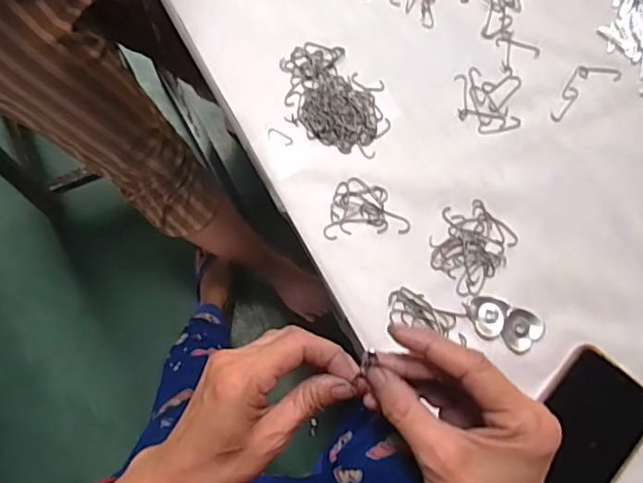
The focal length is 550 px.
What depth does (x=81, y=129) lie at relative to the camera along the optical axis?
0.73 metres

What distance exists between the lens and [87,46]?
0.68 m

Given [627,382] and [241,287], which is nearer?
[627,382]

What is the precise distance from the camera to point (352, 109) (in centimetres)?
51.1

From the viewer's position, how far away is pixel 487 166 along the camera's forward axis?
1.656 ft

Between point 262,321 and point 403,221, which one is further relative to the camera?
point 262,321

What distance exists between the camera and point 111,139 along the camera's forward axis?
2.461ft

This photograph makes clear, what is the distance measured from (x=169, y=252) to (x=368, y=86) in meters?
0.95

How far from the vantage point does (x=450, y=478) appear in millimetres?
258

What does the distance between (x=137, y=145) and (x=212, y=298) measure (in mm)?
448

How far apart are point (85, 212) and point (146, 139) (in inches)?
20.30

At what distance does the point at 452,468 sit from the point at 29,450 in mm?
1161

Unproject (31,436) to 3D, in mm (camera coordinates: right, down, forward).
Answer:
(-619, 417, 1145)

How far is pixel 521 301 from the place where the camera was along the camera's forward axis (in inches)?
18.64

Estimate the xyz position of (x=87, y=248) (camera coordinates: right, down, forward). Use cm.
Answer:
(-52.7, 1.7, 121.3)

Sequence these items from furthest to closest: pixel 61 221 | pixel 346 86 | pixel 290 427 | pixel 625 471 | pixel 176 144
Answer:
pixel 61 221, pixel 176 144, pixel 346 86, pixel 625 471, pixel 290 427

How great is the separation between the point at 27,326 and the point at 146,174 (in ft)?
2.08

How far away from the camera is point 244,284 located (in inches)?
48.05

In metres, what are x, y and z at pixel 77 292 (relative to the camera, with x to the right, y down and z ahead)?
(-0.547, 0.114, 1.210)

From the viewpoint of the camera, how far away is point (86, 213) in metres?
1.20

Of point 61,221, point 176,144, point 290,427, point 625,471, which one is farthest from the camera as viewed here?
point 61,221

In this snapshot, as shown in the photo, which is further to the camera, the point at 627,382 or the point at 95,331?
the point at 95,331
